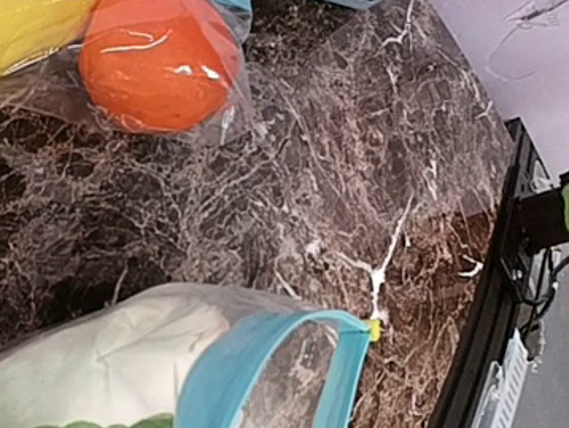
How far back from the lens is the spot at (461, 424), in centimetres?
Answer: I'd estimate 41.9 centimetres.
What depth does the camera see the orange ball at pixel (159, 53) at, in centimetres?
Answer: Roughly 21.5 centimetres.
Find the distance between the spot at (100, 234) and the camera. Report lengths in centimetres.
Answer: About 24.2 centimetres from the camera.
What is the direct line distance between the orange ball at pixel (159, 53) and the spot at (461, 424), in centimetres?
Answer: My estimate is 37.2 centimetres.
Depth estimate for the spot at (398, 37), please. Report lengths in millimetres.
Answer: Estimated at 533 millimetres.
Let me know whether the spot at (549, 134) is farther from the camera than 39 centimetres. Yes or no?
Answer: yes
